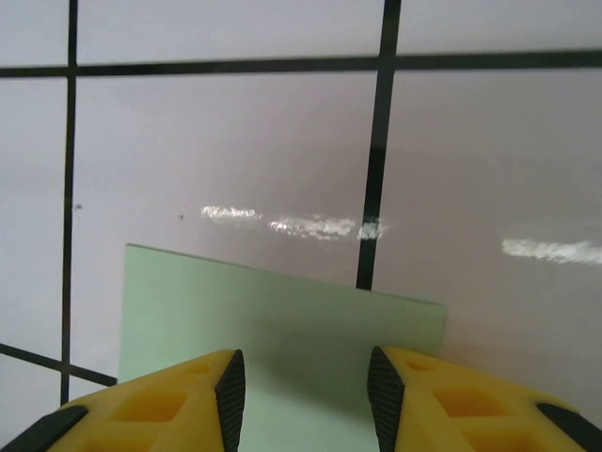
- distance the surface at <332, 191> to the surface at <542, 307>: 5 cm
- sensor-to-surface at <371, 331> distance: 9 cm
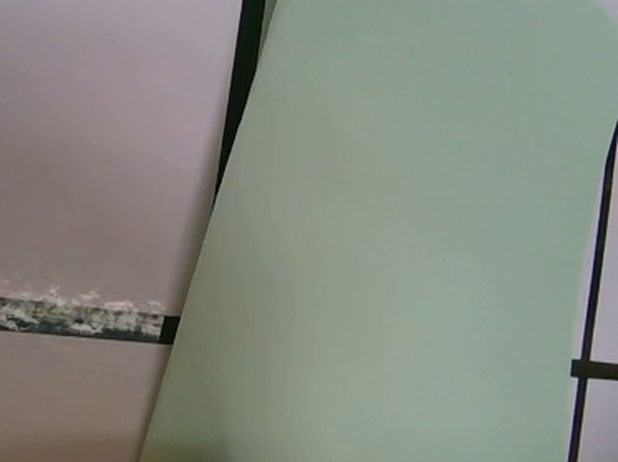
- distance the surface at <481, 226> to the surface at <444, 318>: 2 cm
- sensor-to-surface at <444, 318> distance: 12 cm
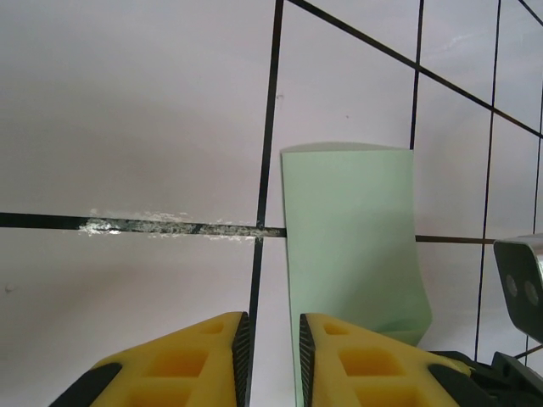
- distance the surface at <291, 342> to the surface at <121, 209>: 9 cm
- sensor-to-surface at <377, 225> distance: 18 cm
